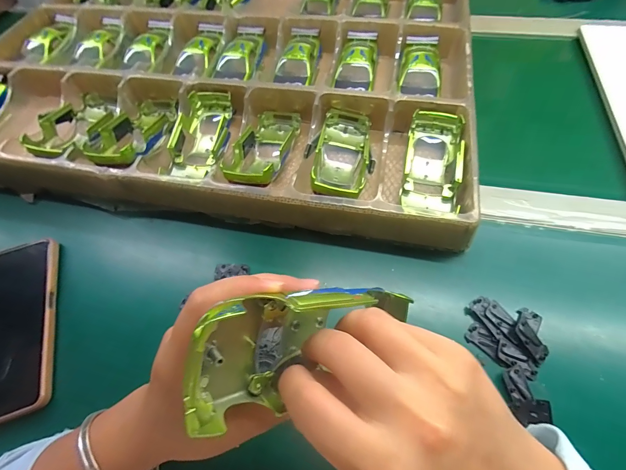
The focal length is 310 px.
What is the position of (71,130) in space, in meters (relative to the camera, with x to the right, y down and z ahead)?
(-0.305, -0.132, 0.395)

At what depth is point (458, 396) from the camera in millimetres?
117

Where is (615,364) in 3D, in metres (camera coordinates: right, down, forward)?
(0.242, 0.104, 0.251)

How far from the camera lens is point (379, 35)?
422 mm

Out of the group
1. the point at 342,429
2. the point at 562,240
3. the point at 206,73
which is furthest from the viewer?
the point at 206,73

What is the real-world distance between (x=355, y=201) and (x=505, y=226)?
0.160 m

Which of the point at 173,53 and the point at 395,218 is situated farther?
the point at 173,53

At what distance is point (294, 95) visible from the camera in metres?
0.369

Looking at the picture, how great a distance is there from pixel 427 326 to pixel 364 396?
0.173 metres

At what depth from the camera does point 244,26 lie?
0.449 meters

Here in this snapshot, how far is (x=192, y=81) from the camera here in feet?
1.260

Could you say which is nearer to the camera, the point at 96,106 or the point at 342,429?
the point at 342,429

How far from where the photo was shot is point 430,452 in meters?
0.104

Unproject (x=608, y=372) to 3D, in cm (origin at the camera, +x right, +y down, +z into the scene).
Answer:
(23.5, 10.9, 24.9)

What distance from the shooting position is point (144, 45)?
44.5 centimetres

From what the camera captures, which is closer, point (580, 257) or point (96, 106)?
point (580, 257)

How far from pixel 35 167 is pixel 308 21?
0.372 m

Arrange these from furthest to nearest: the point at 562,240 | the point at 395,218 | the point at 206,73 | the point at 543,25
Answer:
the point at 543,25 → the point at 206,73 → the point at 562,240 → the point at 395,218

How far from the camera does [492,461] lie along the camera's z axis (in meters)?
0.116

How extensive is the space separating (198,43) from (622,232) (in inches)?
21.32

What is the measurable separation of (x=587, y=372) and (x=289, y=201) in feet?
0.918

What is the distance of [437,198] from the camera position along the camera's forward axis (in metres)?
0.314

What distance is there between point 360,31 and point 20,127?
19.04 inches
